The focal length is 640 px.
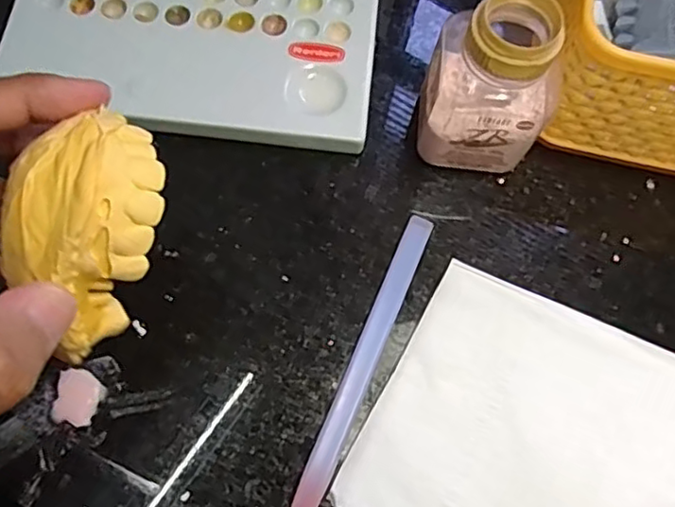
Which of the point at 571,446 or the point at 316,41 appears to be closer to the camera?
the point at 571,446

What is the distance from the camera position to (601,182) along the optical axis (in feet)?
0.868

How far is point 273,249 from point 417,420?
82mm

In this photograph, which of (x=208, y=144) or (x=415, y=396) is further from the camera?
(x=208, y=144)

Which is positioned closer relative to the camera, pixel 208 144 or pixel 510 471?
pixel 510 471

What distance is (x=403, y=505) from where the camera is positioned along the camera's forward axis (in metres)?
0.217

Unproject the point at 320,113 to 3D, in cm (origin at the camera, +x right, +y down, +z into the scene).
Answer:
(-0.7, -5.6, 25.5)

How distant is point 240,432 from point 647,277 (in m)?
0.164

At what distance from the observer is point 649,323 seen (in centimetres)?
24.5

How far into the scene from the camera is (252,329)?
235 millimetres

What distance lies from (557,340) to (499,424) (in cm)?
3.8

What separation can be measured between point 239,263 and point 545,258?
0.118 metres

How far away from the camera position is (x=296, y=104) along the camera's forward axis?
0.838 feet

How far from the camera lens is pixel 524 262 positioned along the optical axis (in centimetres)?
25.1

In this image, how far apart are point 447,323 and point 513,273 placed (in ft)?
0.112

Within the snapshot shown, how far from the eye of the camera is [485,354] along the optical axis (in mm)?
235

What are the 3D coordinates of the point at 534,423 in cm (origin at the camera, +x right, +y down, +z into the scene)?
(6.8, 5.9, 22.7)

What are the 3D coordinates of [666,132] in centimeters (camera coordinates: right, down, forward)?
(11.9, -4.4, 24.1)

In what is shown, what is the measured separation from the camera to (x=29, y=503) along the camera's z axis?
210 mm

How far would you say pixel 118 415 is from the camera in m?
0.221
